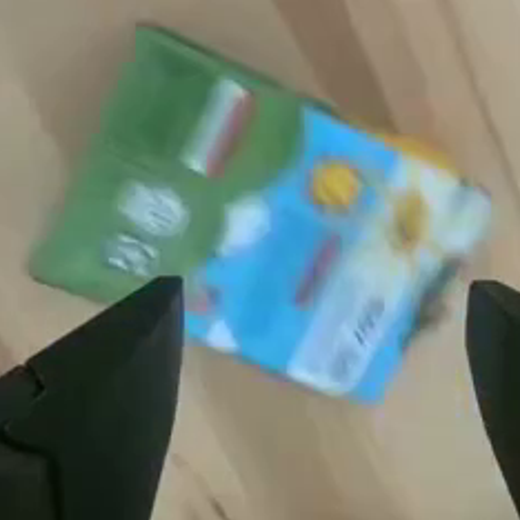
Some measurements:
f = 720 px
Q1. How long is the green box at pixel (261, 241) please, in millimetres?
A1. Estimated 106 millimetres.

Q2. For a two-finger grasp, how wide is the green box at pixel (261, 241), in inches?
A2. Around 2.8 inches across.

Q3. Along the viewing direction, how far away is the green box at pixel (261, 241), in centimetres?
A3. 19.0 centimetres.

